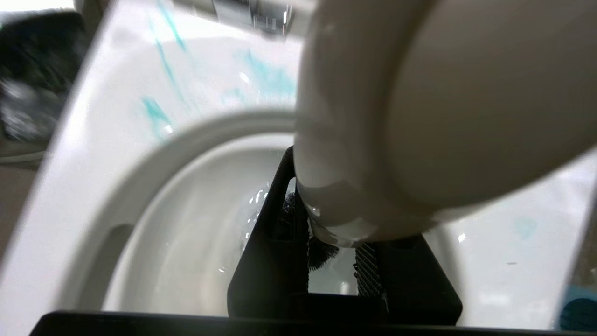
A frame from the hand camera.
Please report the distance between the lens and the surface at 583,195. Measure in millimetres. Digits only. 216
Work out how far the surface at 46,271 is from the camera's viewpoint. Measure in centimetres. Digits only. 21
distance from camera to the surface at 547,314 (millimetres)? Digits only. 204
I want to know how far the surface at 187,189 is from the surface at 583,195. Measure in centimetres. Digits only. 33
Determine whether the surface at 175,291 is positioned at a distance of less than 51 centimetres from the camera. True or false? true
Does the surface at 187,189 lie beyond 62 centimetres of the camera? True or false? false
